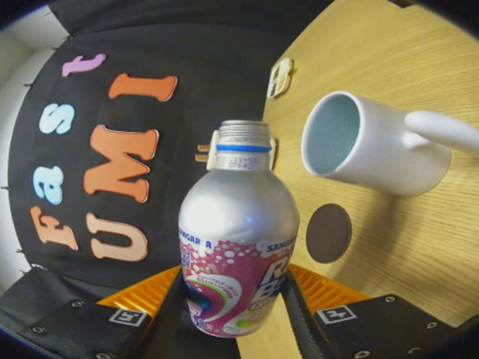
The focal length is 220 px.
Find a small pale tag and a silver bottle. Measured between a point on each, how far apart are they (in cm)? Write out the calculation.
Small pale tag: pixel (279, 77), depth ≈ 46.5 cm
Silver bottle: pixel (239, 221), depth ≈ 9.4 cm
Difference across the image ≈ 35.1 cm
Depth difference = 46.5 − 9.4 = 37.1 cm
Distance = √(difference across the image² + depth difference²) = √(35.1² + 37.1²) = 51.1 cm
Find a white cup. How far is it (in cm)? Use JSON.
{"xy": [375, 143], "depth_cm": 10.6}
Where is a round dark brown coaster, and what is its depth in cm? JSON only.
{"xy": [328, 233], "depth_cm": 26.2}
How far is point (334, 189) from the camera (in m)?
0.265
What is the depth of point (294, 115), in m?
0.406
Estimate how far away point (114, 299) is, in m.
0.091
